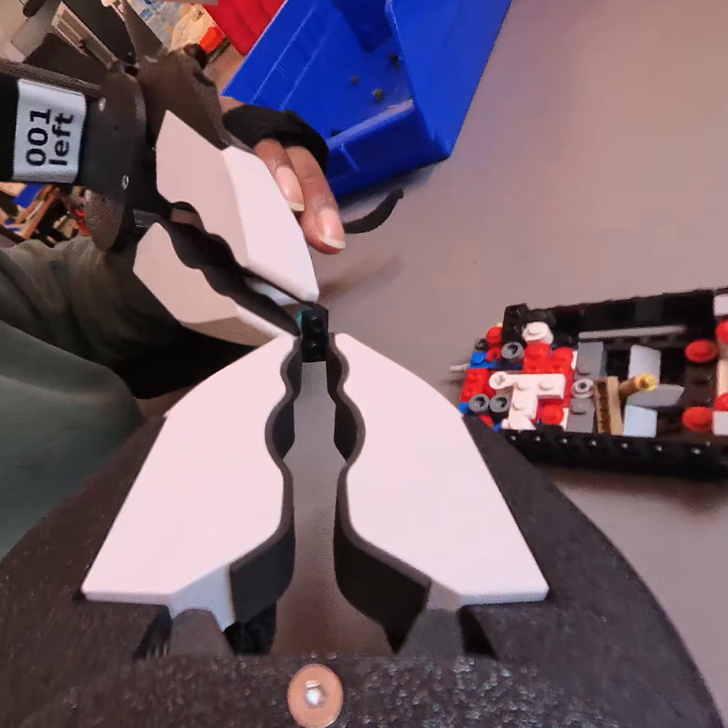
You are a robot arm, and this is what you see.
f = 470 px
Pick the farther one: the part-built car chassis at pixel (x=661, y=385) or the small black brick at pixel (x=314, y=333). It's the part-built car chassis.
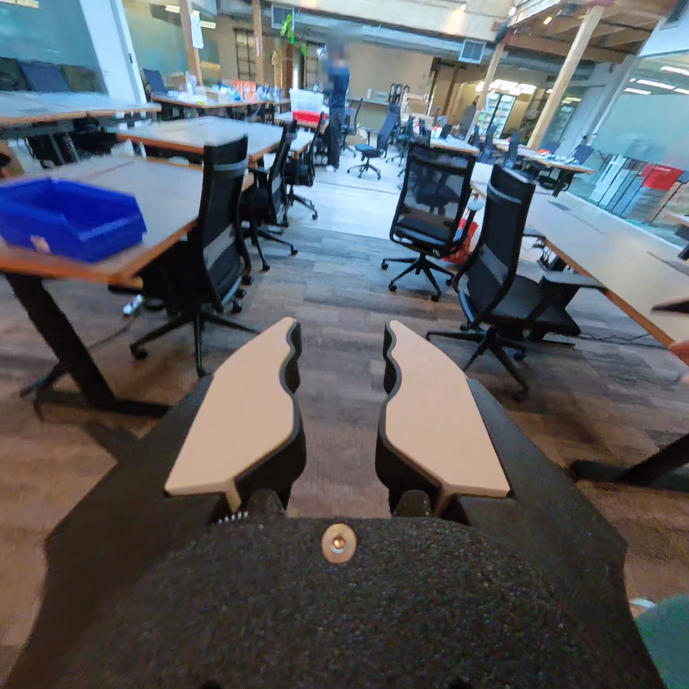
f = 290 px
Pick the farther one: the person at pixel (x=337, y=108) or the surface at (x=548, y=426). It's the person at pixel (x=337, y=108).
